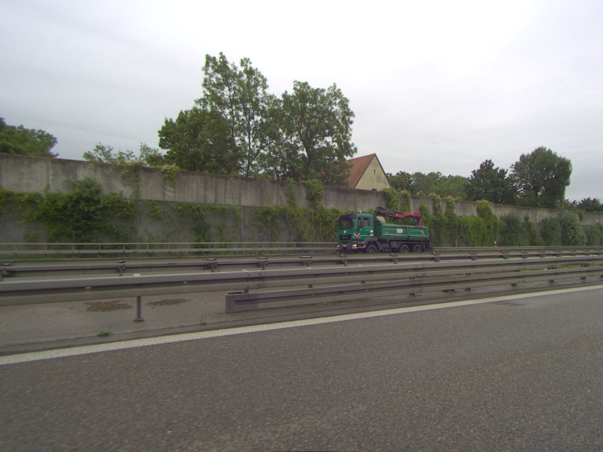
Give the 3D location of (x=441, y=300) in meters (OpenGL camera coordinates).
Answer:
(2.92, -1.48, -7.63)

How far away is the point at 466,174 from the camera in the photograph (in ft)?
249

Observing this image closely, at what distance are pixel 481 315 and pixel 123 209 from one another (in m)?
23.6

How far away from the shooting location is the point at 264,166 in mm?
34218

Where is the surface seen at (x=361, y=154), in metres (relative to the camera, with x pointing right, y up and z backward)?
(7.95, 9.05, -49.03)

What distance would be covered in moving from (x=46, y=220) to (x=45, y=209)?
62 cm

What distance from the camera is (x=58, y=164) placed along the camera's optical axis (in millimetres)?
23543

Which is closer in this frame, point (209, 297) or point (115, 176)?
point (209, 297)

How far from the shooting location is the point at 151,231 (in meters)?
26.1

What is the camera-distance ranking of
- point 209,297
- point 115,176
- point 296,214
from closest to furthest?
point 209,297, point 115,176, point 296,214

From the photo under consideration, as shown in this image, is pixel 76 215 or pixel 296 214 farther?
pixel 296 214

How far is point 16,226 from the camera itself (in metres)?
22.4

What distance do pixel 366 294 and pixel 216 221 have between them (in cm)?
2184

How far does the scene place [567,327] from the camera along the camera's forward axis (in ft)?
18.1

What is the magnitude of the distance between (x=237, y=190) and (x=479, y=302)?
24481 millimetres

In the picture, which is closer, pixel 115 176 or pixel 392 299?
pixel 392 299

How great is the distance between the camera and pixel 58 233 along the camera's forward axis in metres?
23.2

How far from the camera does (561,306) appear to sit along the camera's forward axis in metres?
7.29

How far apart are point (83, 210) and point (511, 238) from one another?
51.9 m

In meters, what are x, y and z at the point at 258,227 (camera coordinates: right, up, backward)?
(-3.43, -0.13, -30.15)

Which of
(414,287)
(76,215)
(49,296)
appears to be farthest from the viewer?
(76,215)

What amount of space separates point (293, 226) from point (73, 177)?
1616 centimetres

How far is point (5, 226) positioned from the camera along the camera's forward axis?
2206cm
